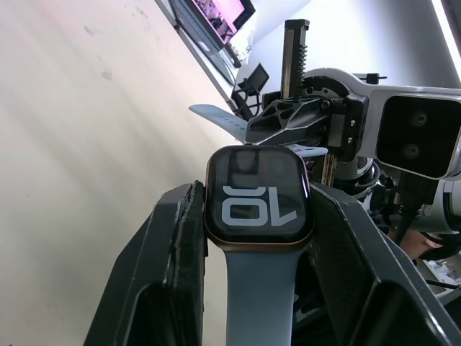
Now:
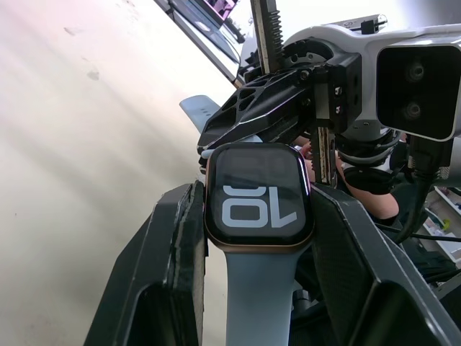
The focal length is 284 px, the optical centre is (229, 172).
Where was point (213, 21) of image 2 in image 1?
[214, 43]
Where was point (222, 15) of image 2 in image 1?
[223, 39]
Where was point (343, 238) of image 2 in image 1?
on the gripper
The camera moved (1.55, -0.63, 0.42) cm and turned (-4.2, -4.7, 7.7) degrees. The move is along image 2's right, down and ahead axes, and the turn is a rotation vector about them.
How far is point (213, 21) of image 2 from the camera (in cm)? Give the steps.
Match in image 1: (214, 43)
Lens distortion: small
Without the rotation = (214, 43) rotated by (4.2, 4.7, -7.7) degrees = (218, 19)
Parallax in x = 218 - 213 = 5 px, too small to triangulate
Estimated depth ≈ 90.9 cm
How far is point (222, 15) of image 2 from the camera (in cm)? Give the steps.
Match in image 1: (223, 39)
Lens distortion: small
Without the rotation = (223, 39) rotated by (4.2, 4.7, -7.7) degrees = (227, 13)
Parallax in x = 227 - 222 = 5 px, too small to triangulate
Estimated depth ≈ 90.7 cm
